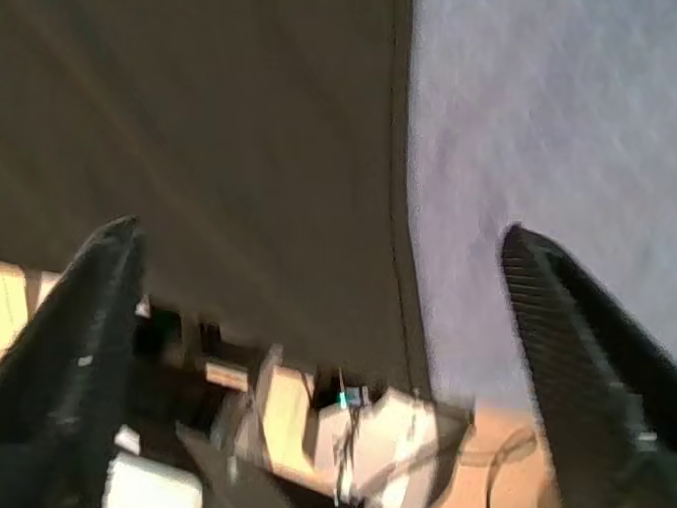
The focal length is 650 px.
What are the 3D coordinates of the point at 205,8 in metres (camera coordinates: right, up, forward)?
(-0.032, 0.060, 0.154)

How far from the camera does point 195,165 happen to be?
0.188 meters

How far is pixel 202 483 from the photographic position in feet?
1.254

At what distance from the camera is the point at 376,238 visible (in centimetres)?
19.1

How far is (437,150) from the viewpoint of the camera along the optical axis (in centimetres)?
16.5

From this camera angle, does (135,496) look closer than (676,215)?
No

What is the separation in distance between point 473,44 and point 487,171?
0.110 ft

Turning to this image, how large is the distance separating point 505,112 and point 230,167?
7.7 centimetres

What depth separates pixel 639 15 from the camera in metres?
0.132

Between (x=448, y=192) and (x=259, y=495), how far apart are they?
28.4cm

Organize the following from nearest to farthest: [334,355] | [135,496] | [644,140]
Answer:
[644,140] < [334,355] < [135,496]

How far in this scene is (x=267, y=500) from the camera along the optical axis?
15.35 inches

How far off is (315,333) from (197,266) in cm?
4.7

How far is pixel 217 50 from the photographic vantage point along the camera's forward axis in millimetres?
161

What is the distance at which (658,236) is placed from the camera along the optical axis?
0.536 ft

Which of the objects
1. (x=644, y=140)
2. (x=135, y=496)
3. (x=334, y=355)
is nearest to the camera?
(x=644, y=140)

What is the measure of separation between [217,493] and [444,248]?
0.848 ft

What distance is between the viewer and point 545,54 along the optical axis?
0.142 metres

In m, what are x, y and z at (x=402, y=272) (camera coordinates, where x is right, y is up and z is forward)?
(0.018, -0.006, 0.197)

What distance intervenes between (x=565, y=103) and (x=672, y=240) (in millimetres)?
44

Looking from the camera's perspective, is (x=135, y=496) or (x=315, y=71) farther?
(x=135, y=496)

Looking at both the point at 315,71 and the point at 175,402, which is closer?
the point at 315,71

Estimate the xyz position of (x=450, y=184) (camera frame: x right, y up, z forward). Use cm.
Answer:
(2.8, 1.8, 17.1)
